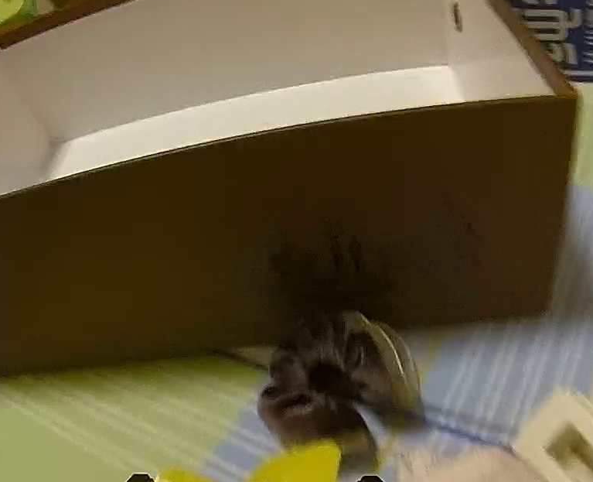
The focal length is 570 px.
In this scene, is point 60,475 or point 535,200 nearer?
point 535,200

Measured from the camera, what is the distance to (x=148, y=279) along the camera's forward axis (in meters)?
0.229

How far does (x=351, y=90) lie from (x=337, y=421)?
26.4 cm

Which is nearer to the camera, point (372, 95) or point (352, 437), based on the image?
point (352, 437)

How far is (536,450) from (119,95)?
374mm

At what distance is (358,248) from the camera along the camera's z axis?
0.715 ft

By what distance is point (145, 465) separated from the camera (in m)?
0.239

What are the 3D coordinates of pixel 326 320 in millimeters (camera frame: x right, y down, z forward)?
(12, 32, 234)

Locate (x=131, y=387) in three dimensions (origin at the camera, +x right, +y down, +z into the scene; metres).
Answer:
(-0.081, 0.071, 0.270)

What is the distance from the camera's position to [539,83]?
0.699ft

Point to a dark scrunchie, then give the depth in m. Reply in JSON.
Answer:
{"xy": [325, 378], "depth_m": 0.221}

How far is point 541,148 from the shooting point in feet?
0.604

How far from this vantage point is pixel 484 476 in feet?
0.540

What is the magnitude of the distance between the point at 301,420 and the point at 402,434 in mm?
45

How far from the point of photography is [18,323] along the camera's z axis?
0.249 meters

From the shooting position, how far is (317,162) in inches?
7.44

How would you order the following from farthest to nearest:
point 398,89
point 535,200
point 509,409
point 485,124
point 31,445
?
point 398,89 > point 31,445 > point 509,409 > point 535,200 > point 485,124

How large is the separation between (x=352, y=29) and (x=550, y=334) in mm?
253
